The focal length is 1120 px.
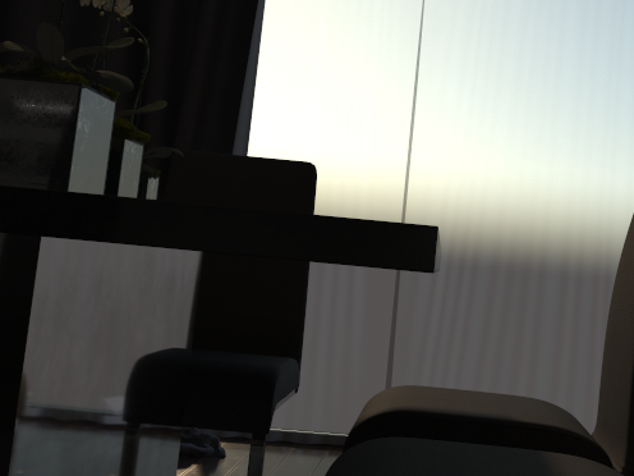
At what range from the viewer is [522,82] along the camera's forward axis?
4.45 meters

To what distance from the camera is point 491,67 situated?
4483 millimetres

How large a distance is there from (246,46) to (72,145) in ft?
9.75

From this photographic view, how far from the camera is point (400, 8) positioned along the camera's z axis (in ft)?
14.8

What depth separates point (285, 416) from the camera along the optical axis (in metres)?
4.50

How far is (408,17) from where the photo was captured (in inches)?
177

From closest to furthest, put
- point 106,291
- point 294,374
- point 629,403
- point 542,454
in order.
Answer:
point 542,454 → point 106,291 → point 629,403 → point 294,374

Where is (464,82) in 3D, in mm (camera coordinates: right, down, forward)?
(587, -618, 4431)

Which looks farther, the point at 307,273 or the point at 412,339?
the point at 412,339

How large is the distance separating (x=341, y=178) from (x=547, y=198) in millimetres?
840

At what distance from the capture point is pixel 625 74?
4481 millimetres

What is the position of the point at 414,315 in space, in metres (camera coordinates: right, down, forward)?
(0.39, 0.30, 4.48)

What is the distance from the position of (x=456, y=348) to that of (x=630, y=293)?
253 cm

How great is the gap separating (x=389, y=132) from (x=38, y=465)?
3165mm

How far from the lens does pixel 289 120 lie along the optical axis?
452 cm

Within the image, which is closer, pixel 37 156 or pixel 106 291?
pixel 37 156

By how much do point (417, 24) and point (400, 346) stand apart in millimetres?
1285

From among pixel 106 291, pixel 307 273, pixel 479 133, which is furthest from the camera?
pixel 479 133

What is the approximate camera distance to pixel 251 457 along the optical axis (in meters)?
2.36

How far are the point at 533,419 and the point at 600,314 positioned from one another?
8.76 ft

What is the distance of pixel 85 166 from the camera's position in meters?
1.48

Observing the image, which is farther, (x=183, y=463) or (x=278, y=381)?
(x=183, y=463)

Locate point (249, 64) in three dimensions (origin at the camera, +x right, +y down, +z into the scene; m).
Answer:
(-0.27, -0.69, 4.48)
